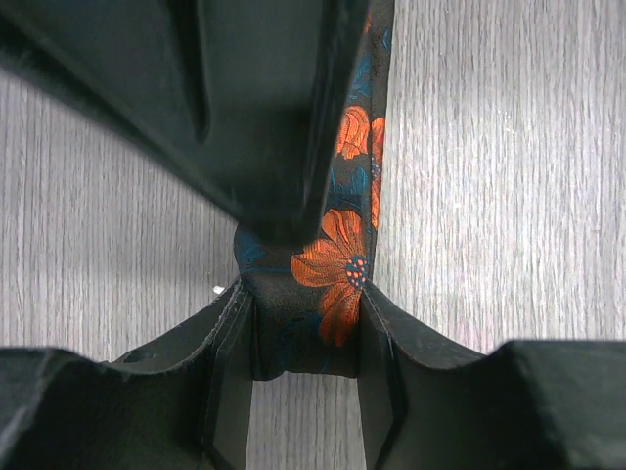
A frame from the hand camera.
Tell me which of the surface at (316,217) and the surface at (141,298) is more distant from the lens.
the surface at (141,298)

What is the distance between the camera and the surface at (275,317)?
approximately 11.7 centimeters

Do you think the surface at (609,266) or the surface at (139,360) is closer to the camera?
the surface at (139,360)

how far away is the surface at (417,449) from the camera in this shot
approximately 6.6 centimeters

